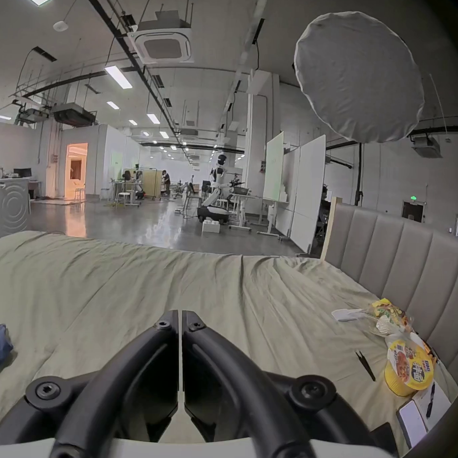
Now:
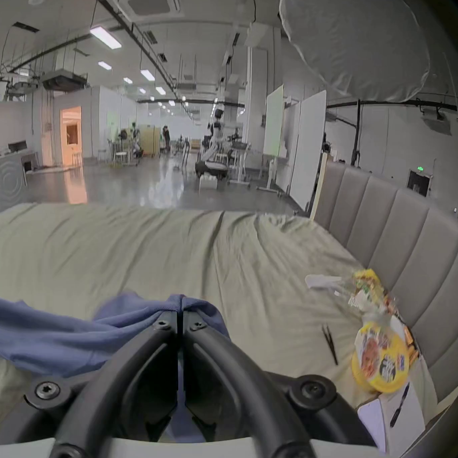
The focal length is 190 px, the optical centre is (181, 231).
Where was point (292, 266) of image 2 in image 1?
[318, 303]
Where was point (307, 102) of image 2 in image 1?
[306, 147]
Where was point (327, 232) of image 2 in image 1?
[339, 270]
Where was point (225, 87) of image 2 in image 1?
[225, 134]
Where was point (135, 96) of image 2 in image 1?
[139, 138]
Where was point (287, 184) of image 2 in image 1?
[288, 228]
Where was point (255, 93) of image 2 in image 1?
[254, 140]
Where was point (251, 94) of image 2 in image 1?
[251, 140]
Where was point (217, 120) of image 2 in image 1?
[220, 166]
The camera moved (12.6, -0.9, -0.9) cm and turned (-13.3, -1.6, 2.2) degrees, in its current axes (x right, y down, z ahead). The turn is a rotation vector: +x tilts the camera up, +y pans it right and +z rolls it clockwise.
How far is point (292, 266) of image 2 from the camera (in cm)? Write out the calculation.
Match in image 1: (318, 303)
Lens distortion: too large to triangulate
Estimated depth ~ 54.4 cm
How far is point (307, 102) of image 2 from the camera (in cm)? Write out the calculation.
Match in image 1: (306, 147)
Lens distortion: too large to triangulate
Estimated depth ~ 205.5 cm
